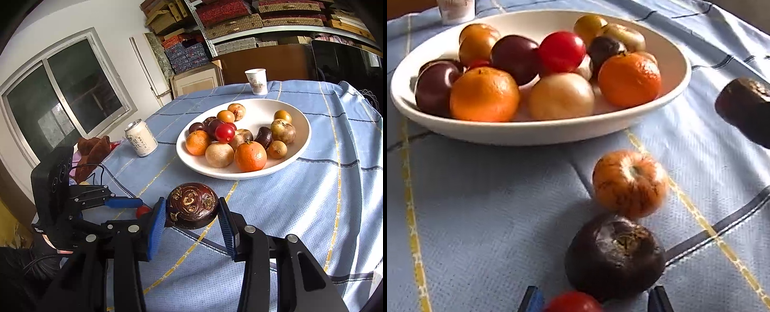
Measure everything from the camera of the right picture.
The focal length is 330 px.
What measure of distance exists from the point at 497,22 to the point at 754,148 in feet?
0.99

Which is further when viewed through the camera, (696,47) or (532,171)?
(696,47)

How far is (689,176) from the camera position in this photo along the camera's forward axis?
0.682ft

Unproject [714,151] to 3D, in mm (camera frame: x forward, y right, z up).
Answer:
(228, 100, 6)

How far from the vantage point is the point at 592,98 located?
8.70 inches

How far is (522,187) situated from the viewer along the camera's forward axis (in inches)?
7.71

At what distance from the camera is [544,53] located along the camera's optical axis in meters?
0.22

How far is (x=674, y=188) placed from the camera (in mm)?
198

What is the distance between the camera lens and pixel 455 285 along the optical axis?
0.14 m

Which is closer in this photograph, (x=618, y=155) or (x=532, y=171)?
(x=618, y=155)

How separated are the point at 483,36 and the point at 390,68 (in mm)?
163

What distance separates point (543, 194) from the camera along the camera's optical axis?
0.627 ft

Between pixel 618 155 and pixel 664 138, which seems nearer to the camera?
pixel 618 155

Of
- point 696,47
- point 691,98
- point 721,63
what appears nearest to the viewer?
point 691,98

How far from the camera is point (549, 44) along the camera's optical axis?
21.9 centimetres

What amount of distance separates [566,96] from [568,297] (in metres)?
0.13

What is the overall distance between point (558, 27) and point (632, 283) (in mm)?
319

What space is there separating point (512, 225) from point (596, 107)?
4.36 inches

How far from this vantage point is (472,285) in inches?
5.74

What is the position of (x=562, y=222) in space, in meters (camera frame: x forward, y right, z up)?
(0.176, -0.009, -0.036)

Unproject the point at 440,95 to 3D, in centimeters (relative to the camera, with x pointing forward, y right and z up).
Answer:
(21.7, -9.8, 4.6)

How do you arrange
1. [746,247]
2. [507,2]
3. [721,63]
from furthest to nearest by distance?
[507,2]
[721,63]
[746,247]

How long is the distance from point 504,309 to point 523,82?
0.16 m
